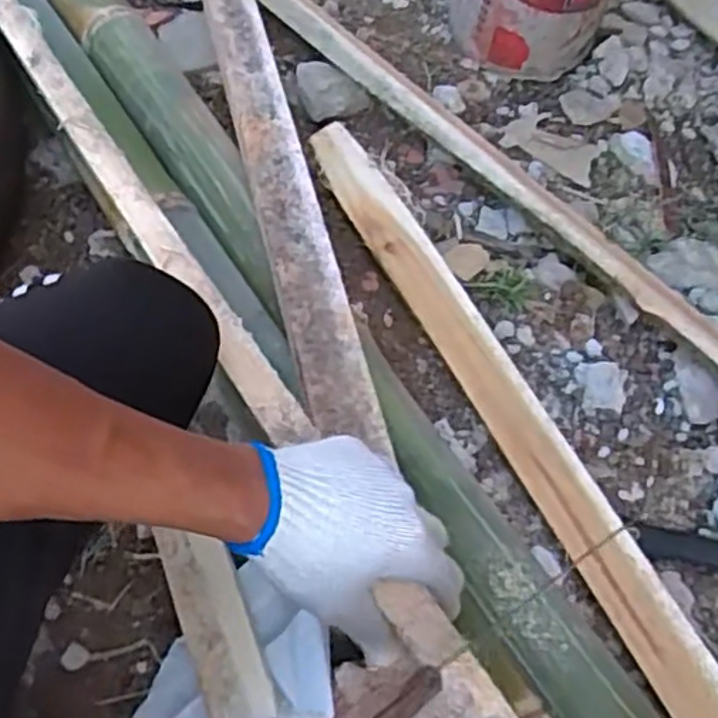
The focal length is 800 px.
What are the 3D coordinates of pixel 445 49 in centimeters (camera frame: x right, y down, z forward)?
(10.4, -37.1, 94.5)

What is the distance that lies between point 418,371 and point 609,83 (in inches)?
18.18

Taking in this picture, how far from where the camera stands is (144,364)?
0.51 m

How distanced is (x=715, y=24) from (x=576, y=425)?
1.982 feet

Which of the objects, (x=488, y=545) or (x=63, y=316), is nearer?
(x=63, y=316)

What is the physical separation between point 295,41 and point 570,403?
0.49m

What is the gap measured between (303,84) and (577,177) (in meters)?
0.31

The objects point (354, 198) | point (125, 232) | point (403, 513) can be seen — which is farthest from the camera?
point (354, 198)

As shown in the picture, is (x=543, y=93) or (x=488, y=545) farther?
(x=543, y=93)

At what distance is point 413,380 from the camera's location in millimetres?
730

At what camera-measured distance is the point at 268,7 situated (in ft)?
2.87

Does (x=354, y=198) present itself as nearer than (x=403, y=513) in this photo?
No

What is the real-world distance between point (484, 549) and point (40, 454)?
1.168ft

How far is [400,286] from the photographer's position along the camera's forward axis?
0.75 meters

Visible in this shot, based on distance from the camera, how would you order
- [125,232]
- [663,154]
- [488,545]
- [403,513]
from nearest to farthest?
[403,513] → [488,545] → [125,232] → [663,154]

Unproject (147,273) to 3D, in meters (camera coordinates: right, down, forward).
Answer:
(-0.135, -0.054, 0.501)

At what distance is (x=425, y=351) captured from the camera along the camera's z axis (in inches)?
29.21

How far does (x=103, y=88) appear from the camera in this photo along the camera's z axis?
795mm

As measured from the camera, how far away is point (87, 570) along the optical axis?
63.4 centimetres

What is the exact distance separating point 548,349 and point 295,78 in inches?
15.85

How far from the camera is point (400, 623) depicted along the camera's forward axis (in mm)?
468

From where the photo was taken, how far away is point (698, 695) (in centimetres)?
60.4

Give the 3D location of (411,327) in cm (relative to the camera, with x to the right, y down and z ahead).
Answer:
(4.8, -3.0, 75.1)
